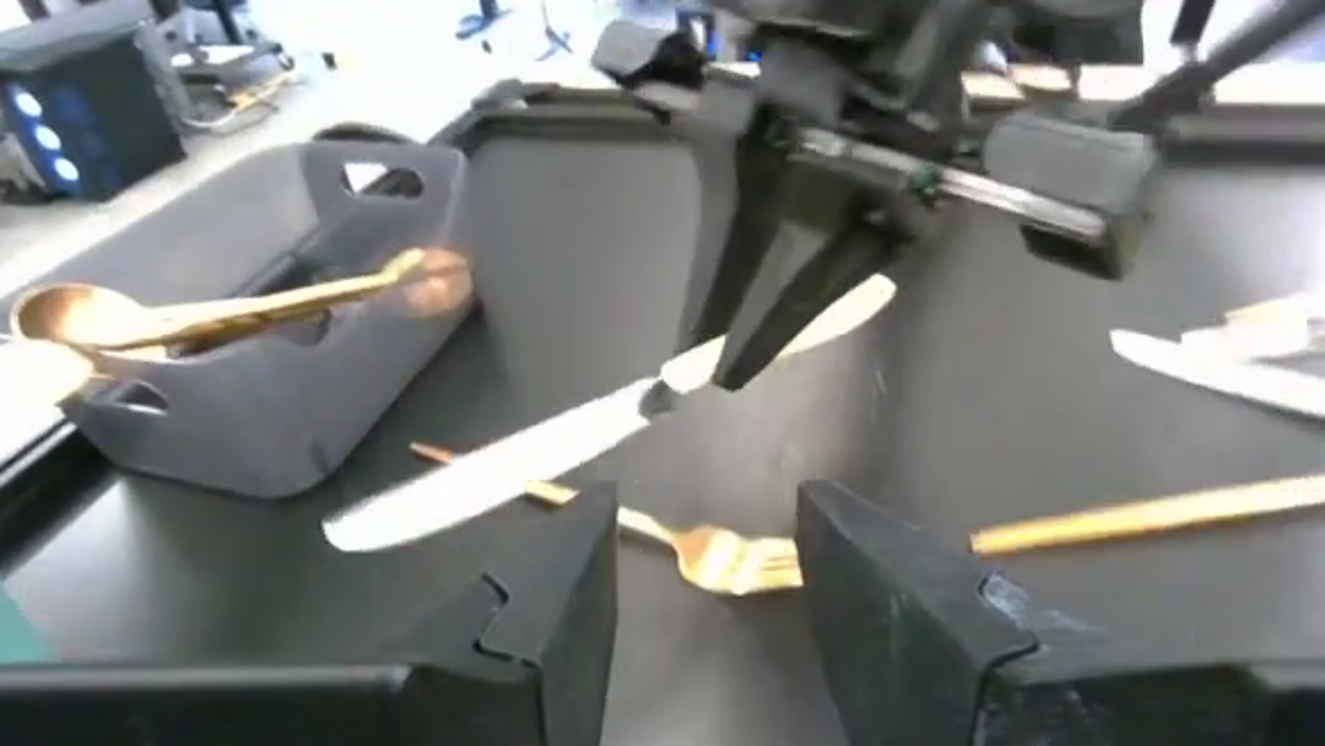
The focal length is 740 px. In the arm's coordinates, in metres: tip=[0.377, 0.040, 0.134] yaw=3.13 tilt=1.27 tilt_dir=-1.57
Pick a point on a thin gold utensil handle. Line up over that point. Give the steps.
Thin gold utensil handle: pixel (1232, 503)
Spot straight below the gripper: below the image
Gap right in the image ≈ 0.200 m
Gap up in the image ≈ 0.111 m
Image right, in the arm's axes = (cos(yaw), sin(yaw)) = (cos(3.13), sin(3.13)) = (-1.000, 0.012)
Image up, in the arm's axes = (-sin(yaw), cos(yaw)) = (-0.012, -1.000)
Move = gap right × image right + gap up × image up = 0.200 × (-1.000, 0.012) + 0.111 × (-0.012, -1.000) = (-0.201, -0.109) m
Target = tip + move = (0.377, 0.040) + (-0.201, -0.109) = (0.176, -0.069) m
Distance to move = √((-0.201)² + (-0.109)²) = 0.229 m
Lined up to begin with (within 0.02 m)? 0.229 ≥ 0.02, so no
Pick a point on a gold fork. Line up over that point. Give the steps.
Gold fork: pixel (737, 565)
Spot straight below the gripper: below the image
Gap right in the image ≈ 0.016 m
Gap up in the image ≈ 0.097 m
Image right, in the arm's axes = (cos(yaw), sin(yaw)) = (cos(3.13), sin(3.13)) = (-1.000, 0.012)
Image up, in the arm's axes = (-sin(yaw), cos(yaw)) = (-0.012, -1.000)
Move = gap right × image right + gap up × image up = 0.016 × (-1.000, 0.012) + 0.097 × (-0.012, -1.000) = (-0.017, -0.097) m
Target = tip + move = (0.377, 0.040) + (-0.017, -0.097) = (0.360, -0.057) m
Distance to move = √((-0.017)² + (-0.097)²) = 0.098 m
Lined up to begin with (within 0.02 m)? 0.098 ≥ 0.02, so no
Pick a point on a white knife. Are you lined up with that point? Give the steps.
White knife: pixel (480, 481)
Spot straight below the gripper: below the image
Gap right in the image ≈ -0.051 m
Gap up in the image ≈ 0.051 m
Image right, in the arm's axes = (cos(yaw), sin(yaw)) = (cos(3.13), sin(3.13)) = (-1.000, 0.012)
Image up, in the arm's axes = (-sin(yaw), cos(yaw)) = (-0.012, -1.000)
Move = gap right × image right + gap up × image up = -0.051 × (-1.000, 0.012) + 0.051 × (-0.012, -1.000) = (0.050, -0.052) m
Target = tip + move = (0.377, 0.040) + (0.050, -0.052) = (0.427, -0.012) m
Distance to move = √(0.050² + (-0.052)²) = 0.072 m
Lined up (within 0.02 m)? 0.072 ≥ 0.02, so no
